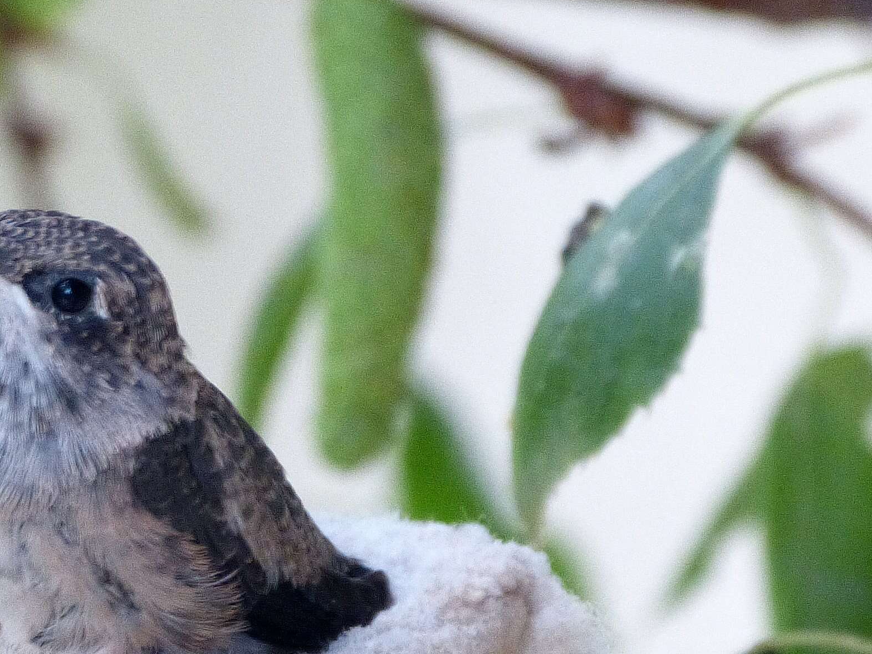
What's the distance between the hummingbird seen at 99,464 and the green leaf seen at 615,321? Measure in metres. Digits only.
0.038
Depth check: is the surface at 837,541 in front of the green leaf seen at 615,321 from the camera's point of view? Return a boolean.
False
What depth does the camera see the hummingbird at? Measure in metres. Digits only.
0.182
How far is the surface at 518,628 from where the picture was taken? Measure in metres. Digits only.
0.189
